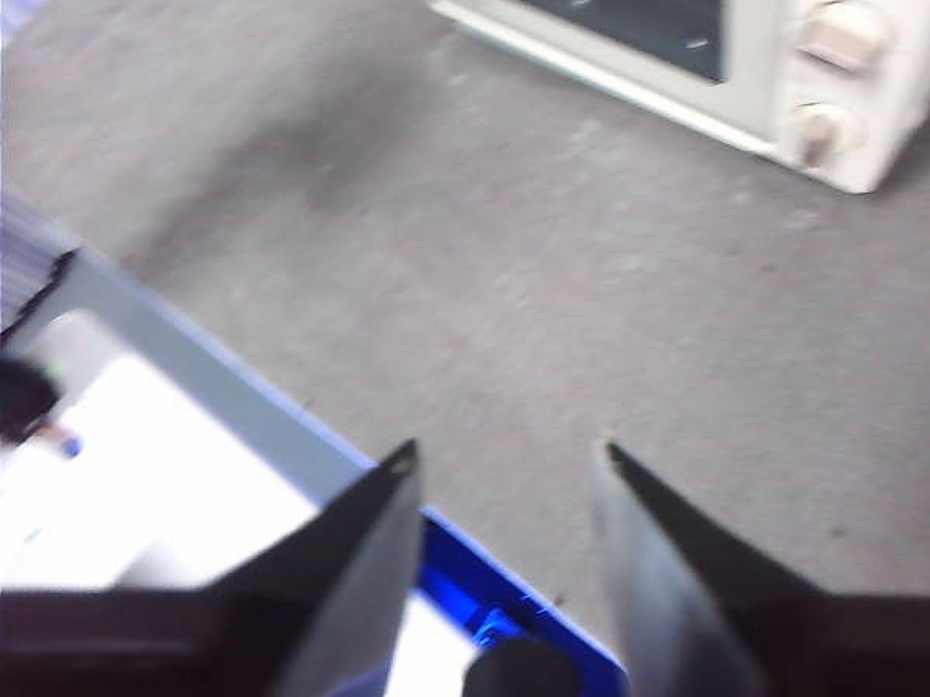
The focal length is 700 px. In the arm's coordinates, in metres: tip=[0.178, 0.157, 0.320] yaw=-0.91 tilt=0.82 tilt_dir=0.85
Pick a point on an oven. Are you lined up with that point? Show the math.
Oven: at (697, 20)
Going straight down, the gripper lands at: (604, 586)
Error right in the picture ≈ 0.073 m
Error up in the picture ≈ 0.291 m
Picture right, in the arm's axes = (cos(yaw), sin(yaw)) = (cos(-0.91), sin(-0.91)) = (0.614, -0.790)
Picture up, in the arm's axes = (-sin(yaw), cos(yaw)) = (0.790, 0.614)
Move = error right × picture right + error up × picture up = 0.073 × (0.614, -0.790) + 0.291 × (0.790, 0.614) = (0.275, 0.121) m
New position = tip + move = (0.178, 0.157) + (0.275, 0.121) = (0.453, 0.278) m
Length of the move = √(0.275² + 0.121²) = 0.300 m
Lined up (within 0.02 m)? 0.300 ≥ 0.02, so no
